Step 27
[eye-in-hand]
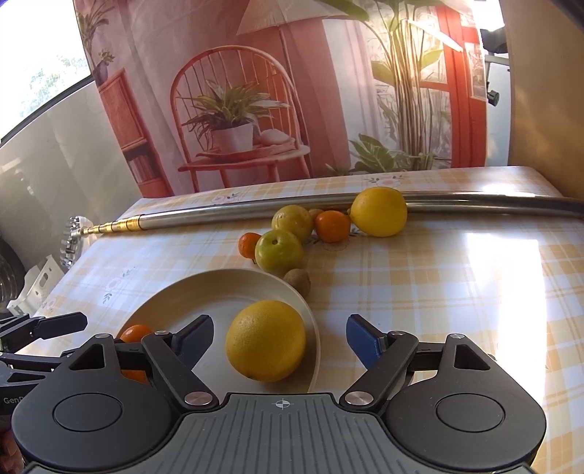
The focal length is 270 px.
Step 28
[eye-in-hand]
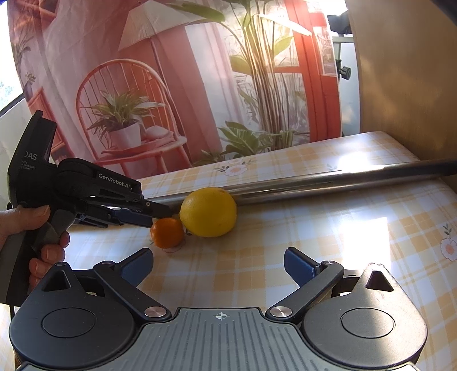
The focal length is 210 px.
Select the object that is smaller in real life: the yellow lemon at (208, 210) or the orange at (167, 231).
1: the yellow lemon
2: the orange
2: the orange
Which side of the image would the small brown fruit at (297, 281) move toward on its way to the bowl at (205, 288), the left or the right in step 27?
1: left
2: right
1: left
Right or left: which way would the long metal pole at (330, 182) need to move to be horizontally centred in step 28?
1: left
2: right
1: left
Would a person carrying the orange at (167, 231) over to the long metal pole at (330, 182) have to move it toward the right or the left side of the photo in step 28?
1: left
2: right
2: right
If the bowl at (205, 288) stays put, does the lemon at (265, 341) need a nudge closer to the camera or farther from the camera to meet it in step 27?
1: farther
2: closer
1: farther
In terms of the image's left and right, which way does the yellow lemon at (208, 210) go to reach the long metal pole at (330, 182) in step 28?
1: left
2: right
2: right
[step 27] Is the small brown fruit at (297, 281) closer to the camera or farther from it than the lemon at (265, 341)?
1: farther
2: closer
1: farther
